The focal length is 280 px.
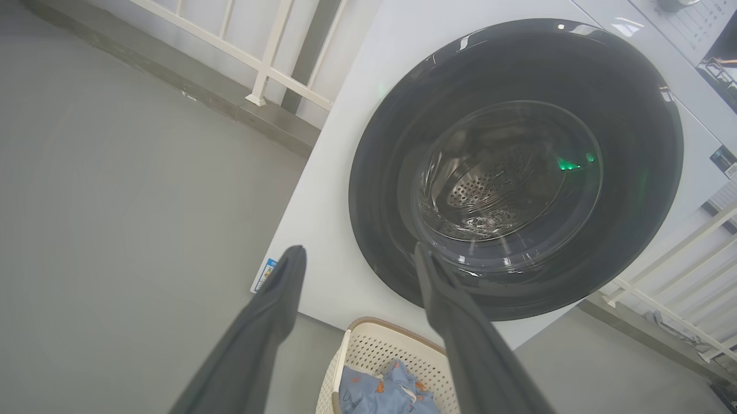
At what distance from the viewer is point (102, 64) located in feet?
3.116

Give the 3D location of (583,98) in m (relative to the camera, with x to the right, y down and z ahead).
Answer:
(0.276, -0.130, 0.354)

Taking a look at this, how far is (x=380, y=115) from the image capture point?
36.7 centimetres

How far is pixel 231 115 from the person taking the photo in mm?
1082

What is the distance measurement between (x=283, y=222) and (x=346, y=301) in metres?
0.215

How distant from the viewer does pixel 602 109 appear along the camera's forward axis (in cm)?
35.6

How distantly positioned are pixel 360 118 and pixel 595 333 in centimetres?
152.8

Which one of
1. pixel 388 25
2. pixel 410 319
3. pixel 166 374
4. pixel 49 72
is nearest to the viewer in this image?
pixel 388 25

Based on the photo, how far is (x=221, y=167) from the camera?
868 mm

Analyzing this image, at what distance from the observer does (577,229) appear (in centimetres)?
46.1

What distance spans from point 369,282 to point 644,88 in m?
0.494

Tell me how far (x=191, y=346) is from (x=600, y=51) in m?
0.719

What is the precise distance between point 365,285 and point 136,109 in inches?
35.43

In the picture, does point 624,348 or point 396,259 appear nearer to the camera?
point 396,259

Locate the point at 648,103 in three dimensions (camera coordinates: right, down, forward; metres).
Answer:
(0.345, -0.119, 0.333)

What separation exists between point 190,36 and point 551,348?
180.7cm

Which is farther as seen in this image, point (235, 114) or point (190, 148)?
point (235, 114)

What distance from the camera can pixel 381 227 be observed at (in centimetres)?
45.7

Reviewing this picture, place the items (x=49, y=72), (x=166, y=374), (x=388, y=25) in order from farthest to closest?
(x=49, y=72)
(x=166, y=374)
(x=388, y=25)

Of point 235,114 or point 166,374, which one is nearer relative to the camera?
point 166,374

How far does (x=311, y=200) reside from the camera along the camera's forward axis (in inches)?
18.46

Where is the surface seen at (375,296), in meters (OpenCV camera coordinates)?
(0.017, 0.194, 0.570)

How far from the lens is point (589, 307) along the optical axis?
1335 millimetres
